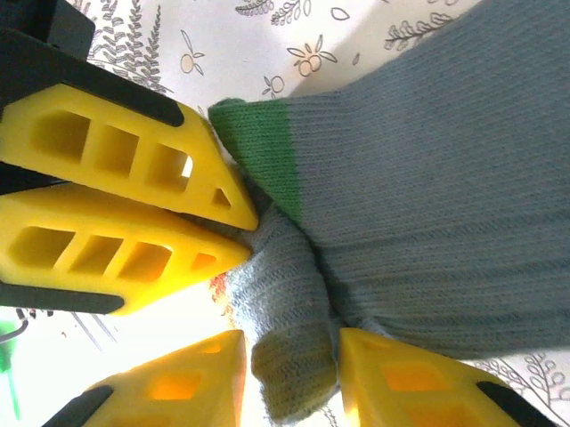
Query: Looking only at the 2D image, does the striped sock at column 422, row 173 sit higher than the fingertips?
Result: yes
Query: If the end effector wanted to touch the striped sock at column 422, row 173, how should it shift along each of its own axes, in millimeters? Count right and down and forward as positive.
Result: 34, -43, 17
